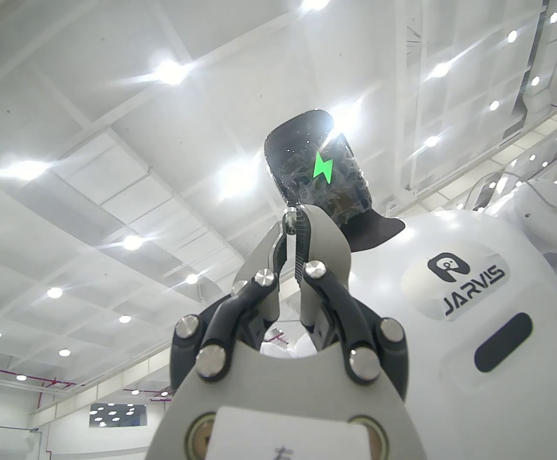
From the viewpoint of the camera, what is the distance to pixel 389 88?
10.707 feet

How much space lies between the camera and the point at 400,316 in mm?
200

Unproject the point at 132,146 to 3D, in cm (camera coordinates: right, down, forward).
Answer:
(-229.7, -109.6, 294.0)

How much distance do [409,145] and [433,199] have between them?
1.755 metres

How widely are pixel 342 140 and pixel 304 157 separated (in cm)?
7.4

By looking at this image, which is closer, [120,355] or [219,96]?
[219,96]

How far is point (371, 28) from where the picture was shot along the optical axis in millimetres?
2682

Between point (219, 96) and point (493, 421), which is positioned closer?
point (493, 421)

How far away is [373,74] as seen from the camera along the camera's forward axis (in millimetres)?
3103

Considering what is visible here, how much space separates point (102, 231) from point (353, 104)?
5.058m

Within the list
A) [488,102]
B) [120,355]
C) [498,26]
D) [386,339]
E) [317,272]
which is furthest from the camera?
[120,355]

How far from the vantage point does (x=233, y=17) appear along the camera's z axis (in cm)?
229.3

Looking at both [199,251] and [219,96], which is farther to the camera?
[199,251]

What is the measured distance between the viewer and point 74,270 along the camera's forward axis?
367.7 cm

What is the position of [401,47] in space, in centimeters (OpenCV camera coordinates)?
(162.8, -246.8, 285.2)

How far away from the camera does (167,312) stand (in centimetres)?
522.5

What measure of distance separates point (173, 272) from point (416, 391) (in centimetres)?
543.7

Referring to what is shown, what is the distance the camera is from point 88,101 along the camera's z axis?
7.893ft

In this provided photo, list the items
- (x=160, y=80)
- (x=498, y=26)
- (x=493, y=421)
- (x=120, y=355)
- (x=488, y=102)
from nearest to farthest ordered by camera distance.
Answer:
(x=493, y=421) < (x=160, y=80) < (x=498, y=26) < (x=488, y=102) < (x=120, y=355)

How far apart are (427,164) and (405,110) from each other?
1602 mm

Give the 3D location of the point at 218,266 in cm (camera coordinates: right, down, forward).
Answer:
(-163.1, 110.3, 497.6)

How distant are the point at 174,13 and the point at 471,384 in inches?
135.67

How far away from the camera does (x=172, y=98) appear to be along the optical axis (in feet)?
8.775
